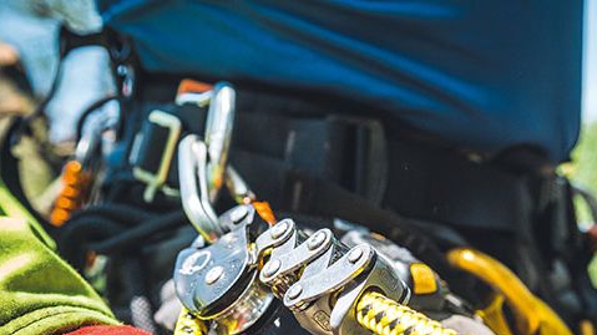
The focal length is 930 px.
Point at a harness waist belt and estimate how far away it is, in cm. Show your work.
Position in the image: (333, 161)
Edges: (124, 127), (561, 202)
Size in the image = √((561 - 124)² + (202 - 127)²) = 443 px
True size ≈ 31.0 cm
Distance from the camera = focal length · true size / size in the image = 930 · 31.0 / 443 = 65.1 cm
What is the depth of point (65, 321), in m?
0.477
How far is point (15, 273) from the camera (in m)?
0.481
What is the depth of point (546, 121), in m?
0.735
